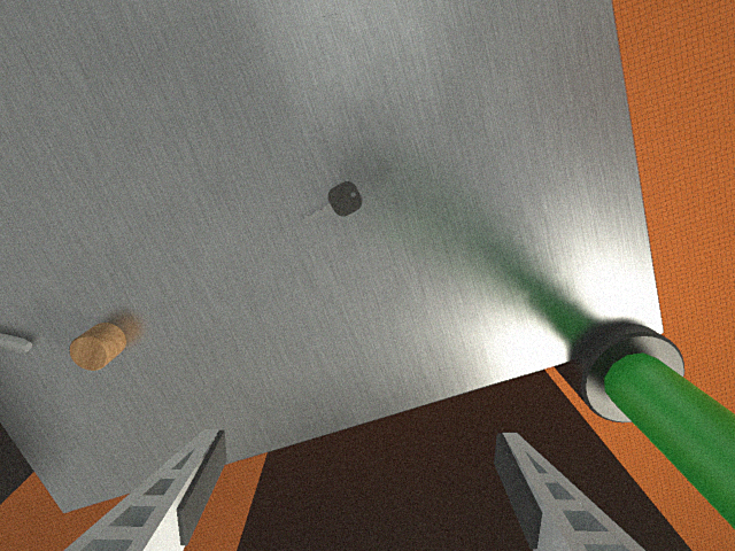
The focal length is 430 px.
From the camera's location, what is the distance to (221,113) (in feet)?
1.063

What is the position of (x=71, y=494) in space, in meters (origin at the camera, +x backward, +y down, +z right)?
(-0.425, 0.218, -0.295)

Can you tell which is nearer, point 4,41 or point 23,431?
point 4,41

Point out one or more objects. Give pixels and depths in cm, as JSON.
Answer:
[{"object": "key", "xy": [339, 201], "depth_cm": 34.1}, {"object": "cylinder", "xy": [98, 346], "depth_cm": 34.7}]

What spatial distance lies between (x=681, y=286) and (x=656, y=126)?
1.278 feet

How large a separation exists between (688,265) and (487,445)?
0.699m

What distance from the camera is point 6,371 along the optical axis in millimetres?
385

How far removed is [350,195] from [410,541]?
54.1 centimetres

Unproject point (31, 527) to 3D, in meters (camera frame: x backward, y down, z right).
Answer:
(-1.230, 0.726, -0.968)

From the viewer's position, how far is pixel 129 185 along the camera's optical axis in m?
0.339

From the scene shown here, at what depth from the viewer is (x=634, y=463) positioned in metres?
1.184

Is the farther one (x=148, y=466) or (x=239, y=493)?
(x=239, y=493)

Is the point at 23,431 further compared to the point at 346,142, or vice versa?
the point at 23,431

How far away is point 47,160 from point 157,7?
0.476ft

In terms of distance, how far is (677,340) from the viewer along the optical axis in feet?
3.533

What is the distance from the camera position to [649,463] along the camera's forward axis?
1184 mm

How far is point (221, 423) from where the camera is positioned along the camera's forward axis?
40.3 centimetres

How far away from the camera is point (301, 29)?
308 millimetres
